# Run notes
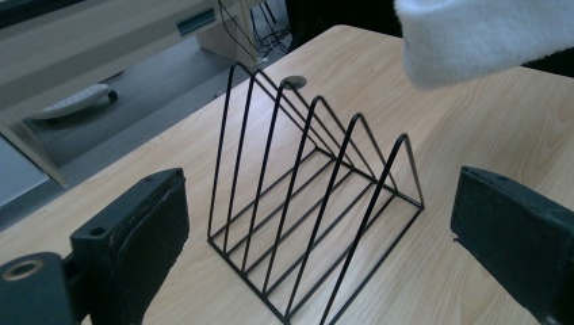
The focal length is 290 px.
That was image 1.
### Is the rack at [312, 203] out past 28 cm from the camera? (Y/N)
Y.

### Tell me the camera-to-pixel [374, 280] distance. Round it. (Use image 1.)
Approx. 28 cm.

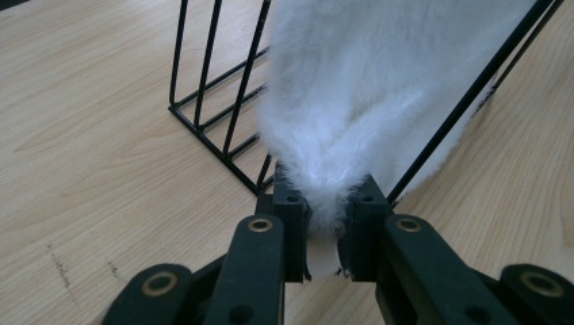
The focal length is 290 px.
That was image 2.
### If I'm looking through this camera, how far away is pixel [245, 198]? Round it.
Approx. 18 cm.

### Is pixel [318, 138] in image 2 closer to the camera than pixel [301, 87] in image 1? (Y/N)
Y.

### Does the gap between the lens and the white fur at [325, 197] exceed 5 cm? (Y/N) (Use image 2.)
Y.

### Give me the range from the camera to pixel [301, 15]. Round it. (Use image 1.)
Approx. 143 cm.

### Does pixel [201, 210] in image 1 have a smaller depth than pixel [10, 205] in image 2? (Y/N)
N.

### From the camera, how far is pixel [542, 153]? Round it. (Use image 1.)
Approx. 36 cm.

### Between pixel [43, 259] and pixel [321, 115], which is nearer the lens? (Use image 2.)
Pixel [321, 115].

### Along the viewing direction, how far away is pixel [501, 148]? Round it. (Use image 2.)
Approx. 20 cm.

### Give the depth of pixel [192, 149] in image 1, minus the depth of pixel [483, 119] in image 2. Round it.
23 cm.

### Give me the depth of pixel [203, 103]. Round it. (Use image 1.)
Approx. 157 cm.

